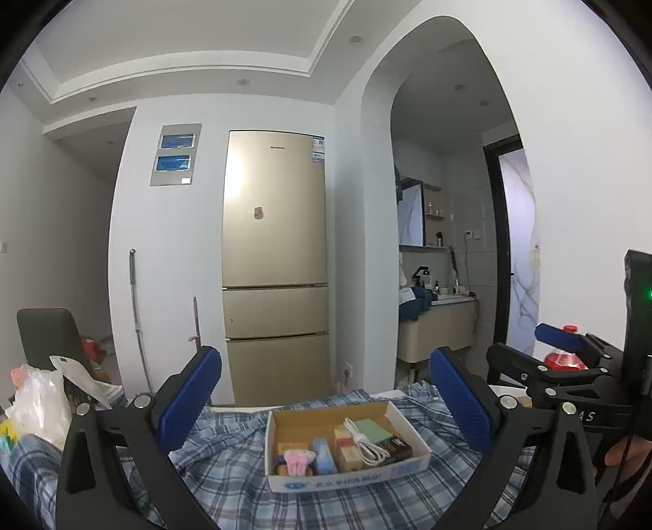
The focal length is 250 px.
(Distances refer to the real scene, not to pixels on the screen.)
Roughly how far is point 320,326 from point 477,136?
86.75 inches

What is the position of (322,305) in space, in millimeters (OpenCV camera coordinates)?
(-21, 158, 1279)

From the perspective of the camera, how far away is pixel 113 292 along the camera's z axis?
1290 mm

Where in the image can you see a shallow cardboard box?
(405, 436)

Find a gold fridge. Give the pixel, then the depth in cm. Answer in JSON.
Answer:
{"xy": [275, 265], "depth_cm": 119.6}

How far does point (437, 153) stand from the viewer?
7.284ft

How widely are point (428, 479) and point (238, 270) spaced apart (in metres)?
1.095

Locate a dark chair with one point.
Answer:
(49, 341)

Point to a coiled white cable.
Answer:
(367, 447)

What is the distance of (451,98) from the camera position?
137.2cm

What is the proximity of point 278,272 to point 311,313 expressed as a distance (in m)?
0.267

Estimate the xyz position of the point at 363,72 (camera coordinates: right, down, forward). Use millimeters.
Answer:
(258, -1407, 1305)

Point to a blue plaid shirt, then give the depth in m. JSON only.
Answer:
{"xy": [228, 453], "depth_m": 0.320}

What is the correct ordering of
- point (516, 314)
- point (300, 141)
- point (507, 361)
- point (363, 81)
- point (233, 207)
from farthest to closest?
point (516, 314), point (363, 81), point (300, 141), point (233, 207), point (507, 361)

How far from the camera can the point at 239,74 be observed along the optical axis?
1328mm

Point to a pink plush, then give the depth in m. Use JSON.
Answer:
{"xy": [298, 461], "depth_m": 0.282}

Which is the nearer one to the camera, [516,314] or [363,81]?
[363,81]

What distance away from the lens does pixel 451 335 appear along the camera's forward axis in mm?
1677

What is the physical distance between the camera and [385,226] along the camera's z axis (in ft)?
4.884

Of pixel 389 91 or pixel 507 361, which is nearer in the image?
pixel 507 361

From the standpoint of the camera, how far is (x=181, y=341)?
1471 millimetres

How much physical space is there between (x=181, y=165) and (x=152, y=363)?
56.34 inches

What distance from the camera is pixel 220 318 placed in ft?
5.140
